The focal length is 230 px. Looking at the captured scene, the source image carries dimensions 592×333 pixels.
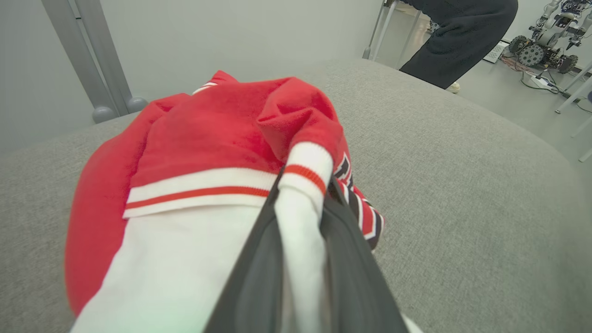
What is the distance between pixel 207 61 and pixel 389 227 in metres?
0.572

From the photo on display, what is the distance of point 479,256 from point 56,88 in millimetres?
654

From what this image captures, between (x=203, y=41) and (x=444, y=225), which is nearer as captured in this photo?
(x=444, y=225)

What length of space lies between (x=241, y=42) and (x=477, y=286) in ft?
2.153

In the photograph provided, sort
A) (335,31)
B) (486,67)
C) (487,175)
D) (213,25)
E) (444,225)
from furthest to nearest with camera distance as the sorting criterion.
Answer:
(486,67) → (335,31) → (213,25) → (487,175) → (444,225)

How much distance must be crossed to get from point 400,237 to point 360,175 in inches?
2.52

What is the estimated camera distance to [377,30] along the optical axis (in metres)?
0.992

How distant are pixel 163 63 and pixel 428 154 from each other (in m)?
0.547

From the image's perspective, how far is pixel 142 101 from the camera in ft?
1.636

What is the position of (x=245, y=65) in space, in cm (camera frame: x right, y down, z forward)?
(-14.4, -27.1, 64.3)

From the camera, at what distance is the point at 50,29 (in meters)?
0.340

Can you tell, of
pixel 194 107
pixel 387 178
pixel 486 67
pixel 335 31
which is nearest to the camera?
pixel 194 107

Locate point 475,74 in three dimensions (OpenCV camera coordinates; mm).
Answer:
(1324, -631, 1617)

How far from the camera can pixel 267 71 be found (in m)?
0.711

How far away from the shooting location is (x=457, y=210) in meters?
0.202

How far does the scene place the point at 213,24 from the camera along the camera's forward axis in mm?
521

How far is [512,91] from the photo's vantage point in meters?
1.544

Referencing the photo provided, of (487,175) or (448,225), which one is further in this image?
(487,175)

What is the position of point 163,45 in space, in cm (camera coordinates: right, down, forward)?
(-28.4, -24.6, 47.4)

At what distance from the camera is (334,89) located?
35.2cm

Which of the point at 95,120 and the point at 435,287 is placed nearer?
the point at 435,287

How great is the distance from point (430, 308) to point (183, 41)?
2.000 feet

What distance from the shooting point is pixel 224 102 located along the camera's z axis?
0.425ft
